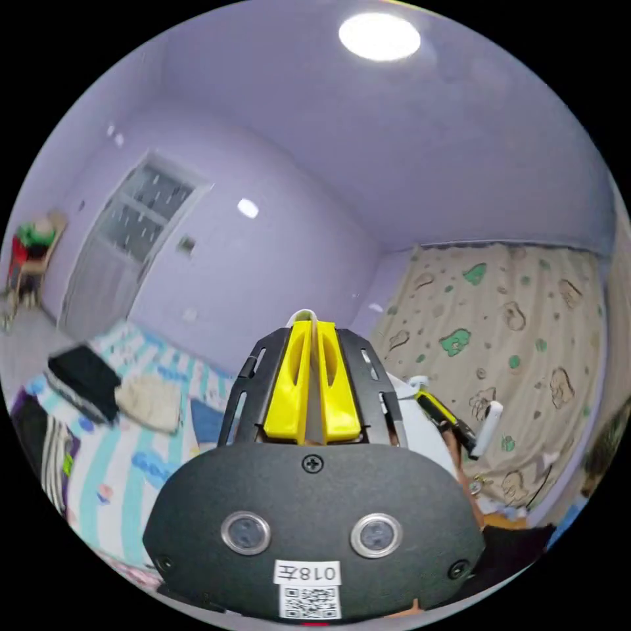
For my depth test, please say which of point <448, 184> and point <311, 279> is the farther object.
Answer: point <311, 279>
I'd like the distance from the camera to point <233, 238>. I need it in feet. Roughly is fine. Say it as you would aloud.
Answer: five feet
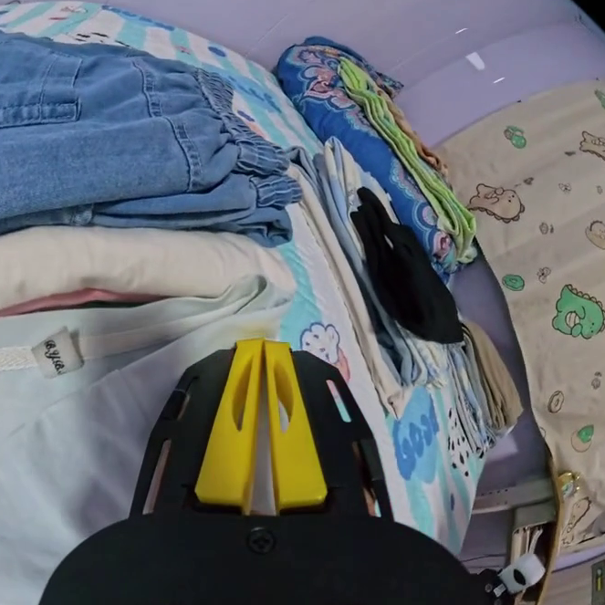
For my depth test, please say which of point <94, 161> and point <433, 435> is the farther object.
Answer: point <433, 435>
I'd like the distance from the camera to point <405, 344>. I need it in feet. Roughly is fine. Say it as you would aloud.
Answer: one foot
